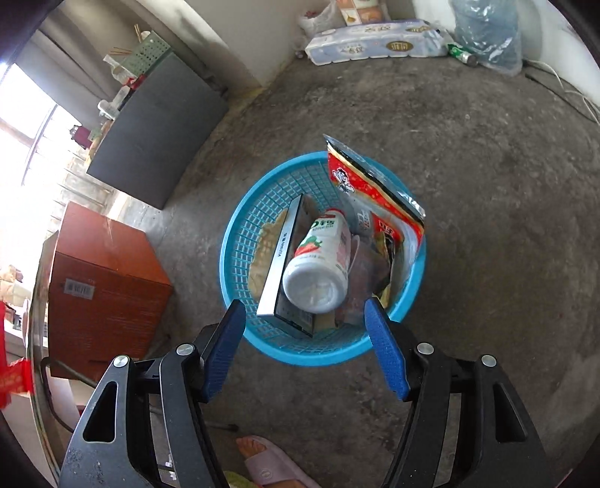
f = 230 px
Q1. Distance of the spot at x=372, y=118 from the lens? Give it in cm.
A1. about 52.0 cm

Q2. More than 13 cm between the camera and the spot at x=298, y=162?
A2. yes

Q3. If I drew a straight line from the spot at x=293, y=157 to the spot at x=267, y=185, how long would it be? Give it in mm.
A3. about 322 mm

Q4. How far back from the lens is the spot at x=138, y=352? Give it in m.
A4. about 0.630 m

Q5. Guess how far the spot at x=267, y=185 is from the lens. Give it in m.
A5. about 0.311 m

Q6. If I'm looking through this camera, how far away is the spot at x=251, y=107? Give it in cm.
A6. about 77.5 cm

